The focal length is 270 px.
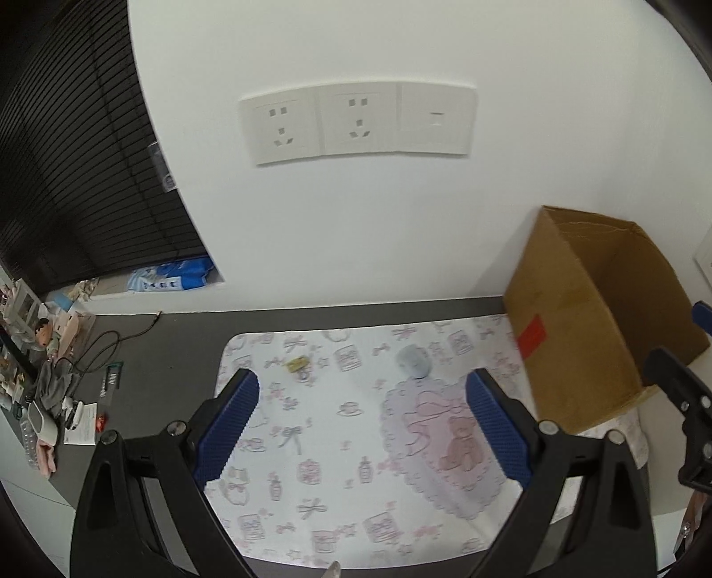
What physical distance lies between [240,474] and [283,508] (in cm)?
8.1

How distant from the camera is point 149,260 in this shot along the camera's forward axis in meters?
0.42

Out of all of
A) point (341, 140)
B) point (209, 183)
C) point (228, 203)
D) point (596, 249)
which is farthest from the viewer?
point (596, 249)

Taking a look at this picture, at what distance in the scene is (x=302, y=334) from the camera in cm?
45.8

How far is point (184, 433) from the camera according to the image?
6.4 cm

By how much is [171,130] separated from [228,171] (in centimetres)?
9.7

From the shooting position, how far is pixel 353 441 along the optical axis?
342 mm

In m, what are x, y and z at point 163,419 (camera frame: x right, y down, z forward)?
(-0.354, 0.222, 0.350)

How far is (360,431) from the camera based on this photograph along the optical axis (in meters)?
0.35

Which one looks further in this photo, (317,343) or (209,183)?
(317,343)

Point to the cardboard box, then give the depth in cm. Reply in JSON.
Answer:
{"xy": [579, 320], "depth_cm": 25.1}

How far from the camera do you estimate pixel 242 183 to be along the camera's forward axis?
0.963ft

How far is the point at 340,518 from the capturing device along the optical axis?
27.1cm

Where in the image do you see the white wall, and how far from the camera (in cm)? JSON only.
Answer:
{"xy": [356, 231], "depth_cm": 36.5}

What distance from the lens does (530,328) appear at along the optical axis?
373 millimetres

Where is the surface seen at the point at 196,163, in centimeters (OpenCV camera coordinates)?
(-20.4, -16.1, 26.1)

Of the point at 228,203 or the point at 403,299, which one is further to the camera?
the point at 403,299

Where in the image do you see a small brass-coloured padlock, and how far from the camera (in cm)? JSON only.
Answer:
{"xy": [297, 366], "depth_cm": 41.4}

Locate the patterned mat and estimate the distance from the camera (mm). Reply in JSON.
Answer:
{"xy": [338, 427], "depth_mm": 356}

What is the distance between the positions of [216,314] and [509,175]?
0.56 meters

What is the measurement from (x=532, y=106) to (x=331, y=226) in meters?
0.30
